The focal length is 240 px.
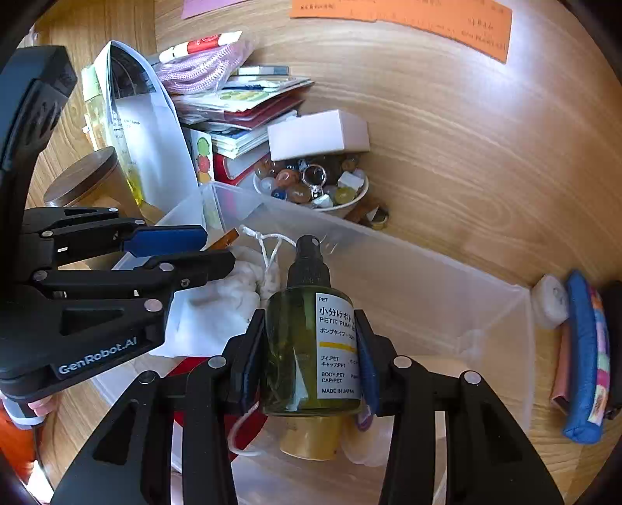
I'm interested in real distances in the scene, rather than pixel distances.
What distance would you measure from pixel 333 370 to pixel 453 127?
0.724 ft

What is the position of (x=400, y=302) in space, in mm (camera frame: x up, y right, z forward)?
(-31, 70, 170)

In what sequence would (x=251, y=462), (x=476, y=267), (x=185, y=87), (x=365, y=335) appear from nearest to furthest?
(x=365, y=335) < (x=251, y=462) < (x=185, y=87) < (x=476, y=267)

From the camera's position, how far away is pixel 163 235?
0.126m

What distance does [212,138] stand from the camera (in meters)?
0.171

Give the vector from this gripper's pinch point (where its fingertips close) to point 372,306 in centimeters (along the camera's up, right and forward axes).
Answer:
(-0.1, 5.1, 6.0)

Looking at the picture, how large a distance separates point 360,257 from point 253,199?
84mm

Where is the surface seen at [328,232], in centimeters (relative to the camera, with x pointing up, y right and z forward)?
(1.8, 1.4, 15.4)

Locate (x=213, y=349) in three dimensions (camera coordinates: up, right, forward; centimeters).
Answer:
(-5.0, -5.3, 12.2)

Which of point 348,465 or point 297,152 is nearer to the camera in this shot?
point 348,465

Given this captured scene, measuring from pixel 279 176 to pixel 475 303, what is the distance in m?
0.183

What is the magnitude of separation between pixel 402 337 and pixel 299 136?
0.181 meters

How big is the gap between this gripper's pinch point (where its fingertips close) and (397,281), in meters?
0.070

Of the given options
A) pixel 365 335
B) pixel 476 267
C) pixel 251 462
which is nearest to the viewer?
pixel 365 335

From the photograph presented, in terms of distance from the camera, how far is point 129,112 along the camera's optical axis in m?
0.173

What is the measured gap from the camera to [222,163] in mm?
187

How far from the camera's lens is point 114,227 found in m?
0.104

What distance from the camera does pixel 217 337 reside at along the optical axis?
0.121 meters

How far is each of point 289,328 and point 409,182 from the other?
0.687ft

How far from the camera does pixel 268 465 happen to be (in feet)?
0.364

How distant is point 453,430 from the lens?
5.2 centimetres

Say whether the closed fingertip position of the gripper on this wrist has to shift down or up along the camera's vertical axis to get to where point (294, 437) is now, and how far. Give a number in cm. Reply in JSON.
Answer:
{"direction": "down", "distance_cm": 5.4}

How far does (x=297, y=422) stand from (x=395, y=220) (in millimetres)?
229

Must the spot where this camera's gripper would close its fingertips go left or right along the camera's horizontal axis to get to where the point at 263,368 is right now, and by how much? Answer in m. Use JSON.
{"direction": "left", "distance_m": 0.018}

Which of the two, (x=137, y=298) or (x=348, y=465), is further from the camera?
(x=348, y=465)

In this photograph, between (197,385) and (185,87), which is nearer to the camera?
(197,385)

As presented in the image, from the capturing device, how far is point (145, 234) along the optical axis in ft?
0.381
